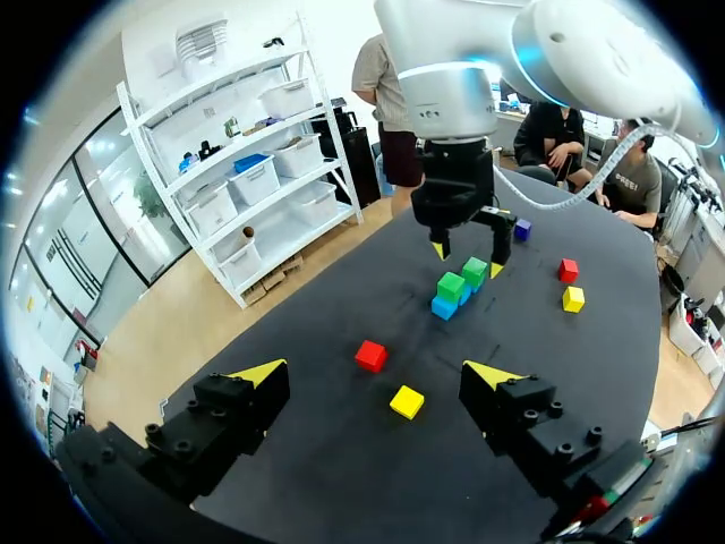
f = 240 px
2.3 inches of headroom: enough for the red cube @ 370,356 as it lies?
yes

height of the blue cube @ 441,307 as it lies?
~1.2 inches

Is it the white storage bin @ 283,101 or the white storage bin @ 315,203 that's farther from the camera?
the white storage bin @ 315,203

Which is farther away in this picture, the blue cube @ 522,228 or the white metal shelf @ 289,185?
the white metal shelf

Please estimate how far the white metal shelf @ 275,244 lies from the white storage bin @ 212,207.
~24.2 inches

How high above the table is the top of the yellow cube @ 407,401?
~1.2 inches

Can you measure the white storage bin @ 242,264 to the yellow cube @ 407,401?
~58.2 inches

